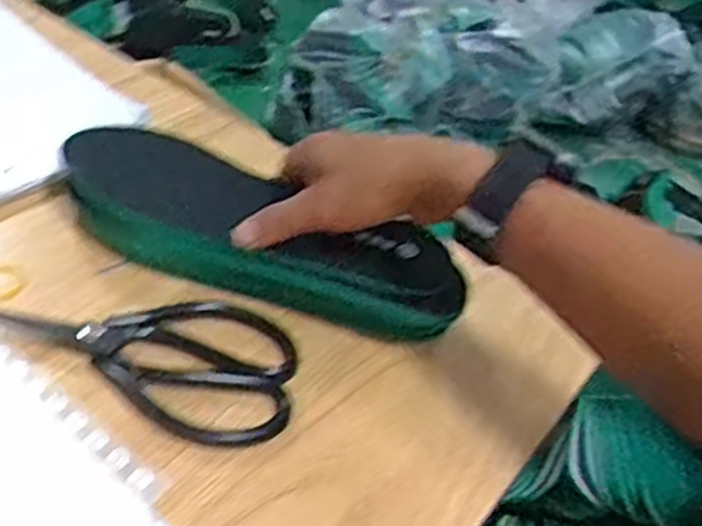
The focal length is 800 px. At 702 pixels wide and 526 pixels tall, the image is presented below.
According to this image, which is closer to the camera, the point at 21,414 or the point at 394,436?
the point at 21,414

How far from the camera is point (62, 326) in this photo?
0.44m

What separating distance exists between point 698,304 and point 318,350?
19.8 centimetres

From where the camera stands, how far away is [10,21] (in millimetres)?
673

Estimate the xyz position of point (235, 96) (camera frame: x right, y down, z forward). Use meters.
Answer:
(-0.302, -0.433, 2.084)

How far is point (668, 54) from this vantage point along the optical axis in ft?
7.09

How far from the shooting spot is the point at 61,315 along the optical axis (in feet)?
1.48

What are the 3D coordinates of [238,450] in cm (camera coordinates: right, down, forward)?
(-6.0, 10.0, 42.1)

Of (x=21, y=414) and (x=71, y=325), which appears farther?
(x=71, y=325)

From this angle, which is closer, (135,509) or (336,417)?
(135,509)

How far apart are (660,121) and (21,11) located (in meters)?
1.96

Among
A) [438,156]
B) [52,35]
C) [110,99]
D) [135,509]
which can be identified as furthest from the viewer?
[52,35]

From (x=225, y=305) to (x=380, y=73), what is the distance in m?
1.47

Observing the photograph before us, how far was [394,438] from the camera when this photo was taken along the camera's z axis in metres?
0.45

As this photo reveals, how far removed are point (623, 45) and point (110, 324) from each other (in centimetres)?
208.9

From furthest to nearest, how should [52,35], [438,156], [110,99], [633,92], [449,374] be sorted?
[633,92] → [52,35] → [110,99] → [449,374] → [438,156]

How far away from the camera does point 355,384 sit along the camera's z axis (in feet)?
1.55

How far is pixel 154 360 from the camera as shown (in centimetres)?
43.9

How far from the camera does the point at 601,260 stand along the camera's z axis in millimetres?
406

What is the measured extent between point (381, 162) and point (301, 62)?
5.094 ft

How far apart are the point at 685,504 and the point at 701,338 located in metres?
0.48

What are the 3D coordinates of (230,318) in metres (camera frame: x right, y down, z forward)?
(-0.073, 0.033, 0.476)

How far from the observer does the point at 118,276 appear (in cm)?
49.0
